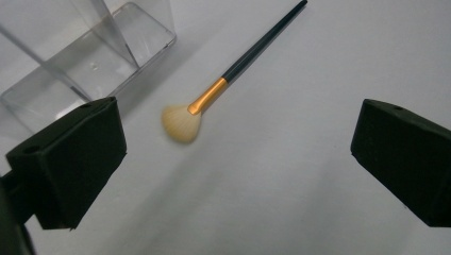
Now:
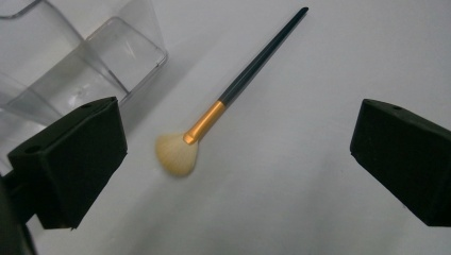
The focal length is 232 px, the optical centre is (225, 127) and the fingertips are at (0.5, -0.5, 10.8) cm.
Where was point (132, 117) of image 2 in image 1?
[141, 90]
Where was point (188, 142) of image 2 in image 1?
[192, 113]
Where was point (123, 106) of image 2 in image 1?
[133, 81]
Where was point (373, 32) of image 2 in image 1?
[369, 26]
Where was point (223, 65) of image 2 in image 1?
[227, 47]
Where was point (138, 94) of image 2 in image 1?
[148, 70]
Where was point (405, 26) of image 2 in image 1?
[401, 22]
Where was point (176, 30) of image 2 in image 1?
[185, 16]
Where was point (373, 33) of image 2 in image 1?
[369, 27]
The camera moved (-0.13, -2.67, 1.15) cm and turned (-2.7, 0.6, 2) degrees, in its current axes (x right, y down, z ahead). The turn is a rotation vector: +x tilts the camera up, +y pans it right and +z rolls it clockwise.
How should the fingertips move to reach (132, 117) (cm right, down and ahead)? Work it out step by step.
In image 1: (141, 90)
Lens distortion: small
Without the rotation = (141, 90) rotated by (2.7, -0.6, -2) degrees = (136, 82)
Parallax in y = 82 - 117 = -35 px
Pixels from centre = 82 - 127 = -45 px
Depth = (focal length · move down - pixels from centre · move ahead) / parallax = (232 · (-2.67) - (-45) · 1.15) / (-35) = (-619.44 - (-51.75)) / (-35) = -567.69 / (-35) = 16.2 cm
Right of the camera = (x - centre x) · depth / focal length = (132 - 225) · 16.2 / 232 = -6.5 cm
Down from the camera = (y - centre y) · depth / focal length = (117 - 127) · 16.2 / 232 = -0.7 cm
Offset = (right, down, depth) - fingertips = (-6.5, -0.7, 16.2) - (0.5, -0.5, 10.8) = (-7.0, -0.2, 5.4) cm
Between the fingers? no
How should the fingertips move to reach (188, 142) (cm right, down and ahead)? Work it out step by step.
In image 1: (192, 113)
Lens distortion: small
Without the rotation = (192, 113) rotated by (2.7, -0.6, -2) degrees = (189, 103)
Parallax in y = 103 - 142 = -39 px
Pixels from centre = 103 - 127 = -24 px
Depth = (focal length · move down - pixels from centre · move ahead) / parallax = (232 · (-2.67) - (-24) · 1.15) / (-39) = (-619.44 - (-27.6)) / (-39) = -591.84 / (-39) = 15.2 cm
Right of the camera = (x - centre x) · depth / focal length = (188 - 225) · 15.2 / 232 = -2.4 cm
Down from the camera = (y - centre y) · depth / focal length = (142 - 127) · 15.2 / 232 = 1.0 cm
Offset = (right, down, depth) - fingertips = (-2.4, 1.0, 15.2) - (0.5, -0.5, 10.8) = (-2.9, 1.5, 4.4) cm
Between the fingers? no
